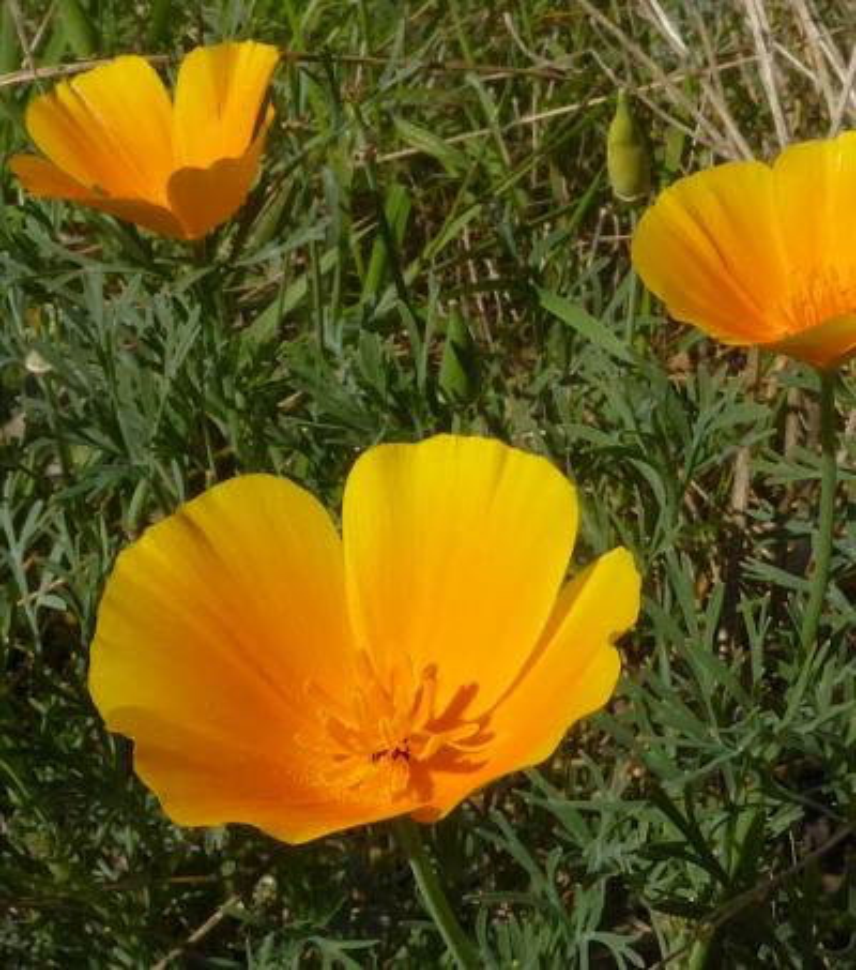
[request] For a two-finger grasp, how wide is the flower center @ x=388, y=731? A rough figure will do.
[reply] Approximately 2 cm.
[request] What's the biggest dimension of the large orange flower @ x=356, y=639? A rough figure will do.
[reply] It comes to about 7 cm.
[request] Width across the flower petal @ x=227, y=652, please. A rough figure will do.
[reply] Somewhere near 4 cm.
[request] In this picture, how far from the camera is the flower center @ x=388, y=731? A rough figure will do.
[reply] Looks like 30 cm.
